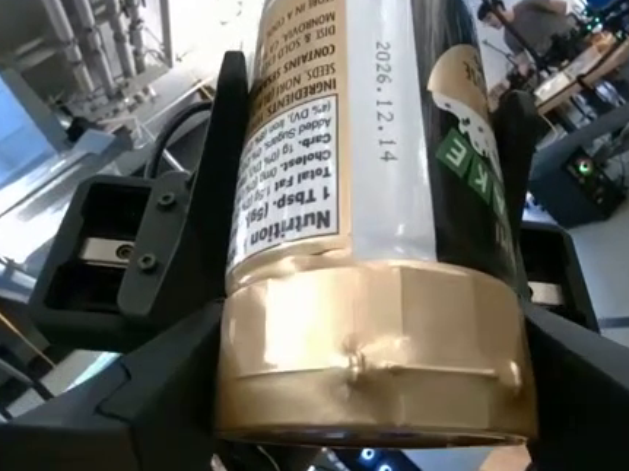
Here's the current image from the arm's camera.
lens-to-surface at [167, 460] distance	0.071 meters
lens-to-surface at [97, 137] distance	3.190 meters
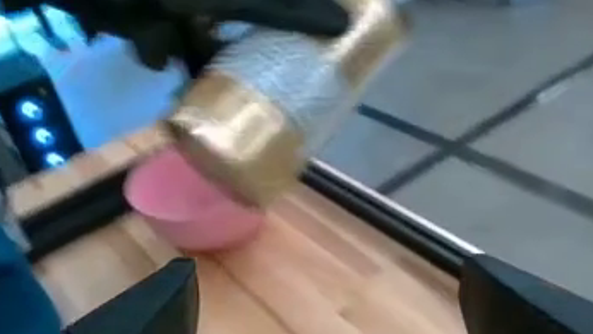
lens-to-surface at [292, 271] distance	0.519 meters
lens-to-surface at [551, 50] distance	2.616 meters
